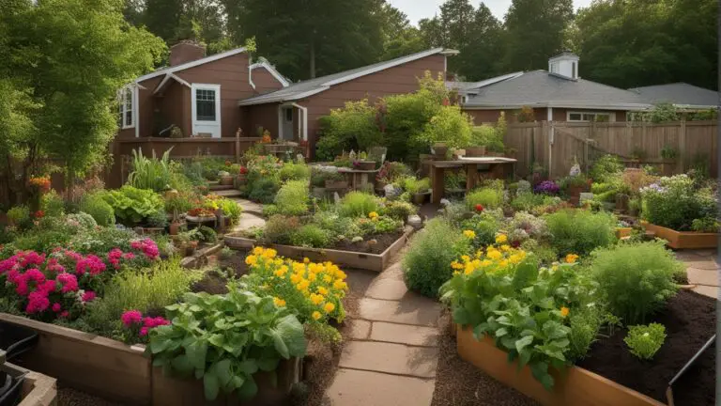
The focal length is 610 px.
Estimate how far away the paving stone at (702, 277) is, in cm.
594.1
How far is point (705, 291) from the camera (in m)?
5.316
